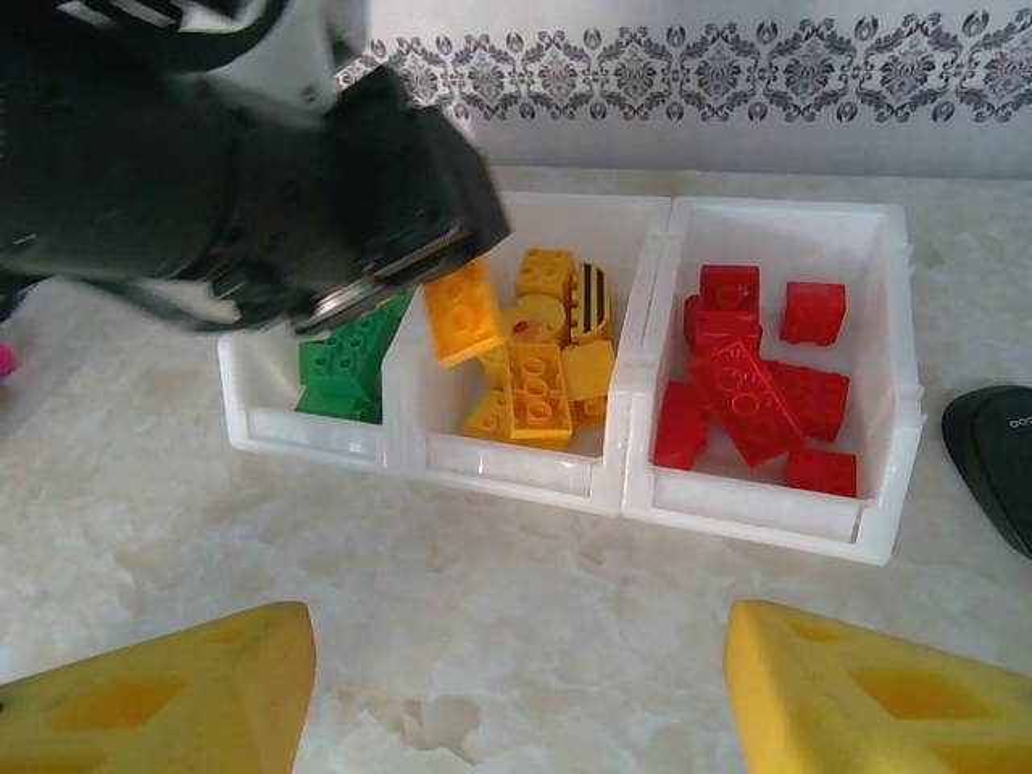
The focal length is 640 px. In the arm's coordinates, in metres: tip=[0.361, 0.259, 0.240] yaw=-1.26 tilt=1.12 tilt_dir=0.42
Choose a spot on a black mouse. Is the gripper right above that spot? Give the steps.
Black mouse: at (997, 460)
Spot straight below the gripper: below the picture
Error right in the picture ≈ 0.189 m
Error up in the picture ≈ 0.127 m
Picture right, in the arm's axes = (cos(yaw), sin(yaw)) = (cos(-1.26), sin(-1.26)) = (0.306, -0.952)
Picture up, in the arm's axes = (-sin(yaw), cos(yaw)) = (0.952, 0.306)
Move = error right · picture right + error up · picture up = 0.189 · (0.306, -0.952) + 0.127 · (0.952, 0.306) = (0.179, -0.141) m
Target = tip + move = (0.361, 0.259) + (0.179, -0.141) = (0.540, 0.118) m
Distance to move = √(0.179² + (-0.141)²) = 0.228 m
Lined up (within 0.02 m)? 0.228 ≥ 0.02, so no
